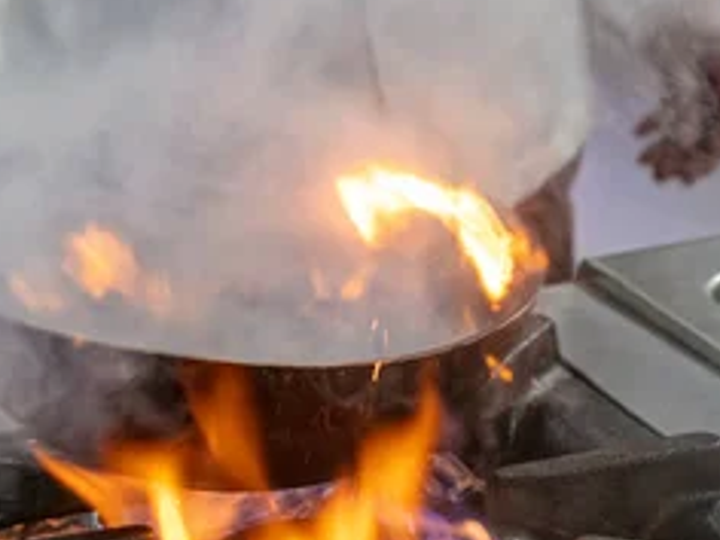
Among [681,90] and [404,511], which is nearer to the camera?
[404,511]

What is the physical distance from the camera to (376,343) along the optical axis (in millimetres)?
1221

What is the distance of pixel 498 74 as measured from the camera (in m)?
1.85

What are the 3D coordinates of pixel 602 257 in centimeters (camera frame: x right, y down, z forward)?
(16, -1, 154)

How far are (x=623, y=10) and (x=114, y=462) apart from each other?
87 centimetres

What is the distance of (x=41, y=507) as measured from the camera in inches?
48.2

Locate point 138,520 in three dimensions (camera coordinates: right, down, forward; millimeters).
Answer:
(-110, 125, 1198)

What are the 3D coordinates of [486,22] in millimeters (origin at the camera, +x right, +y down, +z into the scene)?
(98, -191, 1844)

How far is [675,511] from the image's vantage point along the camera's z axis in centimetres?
117

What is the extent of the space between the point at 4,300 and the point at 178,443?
0.18 m

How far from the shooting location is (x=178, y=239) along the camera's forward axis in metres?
1.33

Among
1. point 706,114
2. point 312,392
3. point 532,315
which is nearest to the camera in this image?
point 312,392

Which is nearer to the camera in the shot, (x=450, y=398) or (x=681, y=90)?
(x=450, y=398)

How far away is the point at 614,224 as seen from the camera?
173 inches

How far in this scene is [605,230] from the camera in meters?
4.37

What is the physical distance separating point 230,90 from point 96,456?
0.43m

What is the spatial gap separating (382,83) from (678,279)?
0.89 ft

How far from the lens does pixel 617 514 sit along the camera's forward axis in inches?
46.1

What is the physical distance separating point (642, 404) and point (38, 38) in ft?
2.37

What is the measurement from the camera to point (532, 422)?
1.29m

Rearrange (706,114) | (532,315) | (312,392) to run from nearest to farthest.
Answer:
(312,392), (532,315), (706,114)

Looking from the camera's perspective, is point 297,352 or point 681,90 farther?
point 681,90
